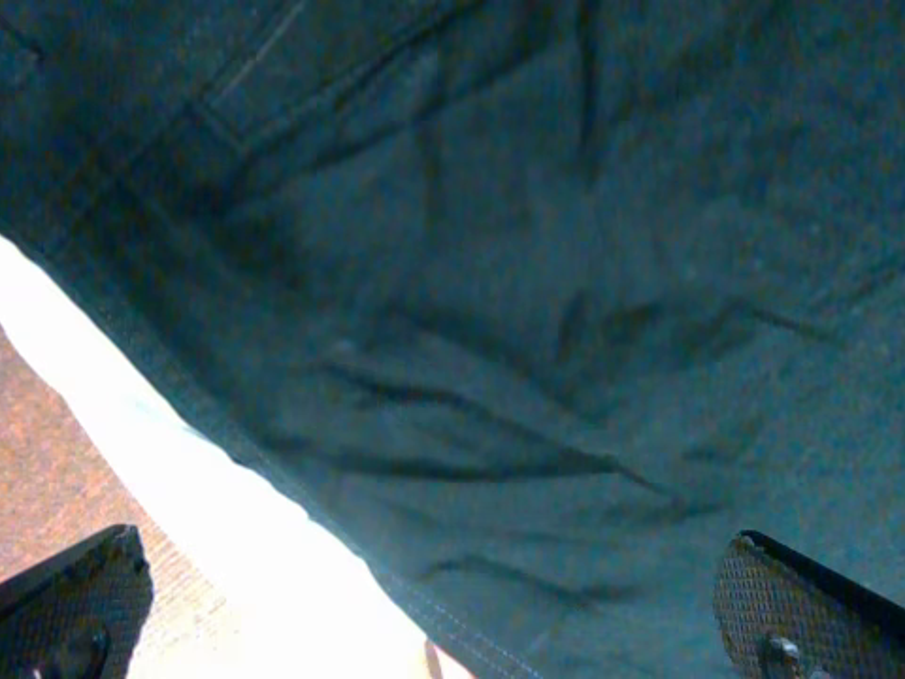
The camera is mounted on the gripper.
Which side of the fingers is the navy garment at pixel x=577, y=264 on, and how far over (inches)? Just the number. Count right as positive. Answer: 1.7
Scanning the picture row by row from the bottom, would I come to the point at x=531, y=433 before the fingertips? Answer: no
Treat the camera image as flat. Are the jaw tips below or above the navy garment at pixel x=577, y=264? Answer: below
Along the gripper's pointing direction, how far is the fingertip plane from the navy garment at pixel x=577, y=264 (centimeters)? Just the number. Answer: 10.9
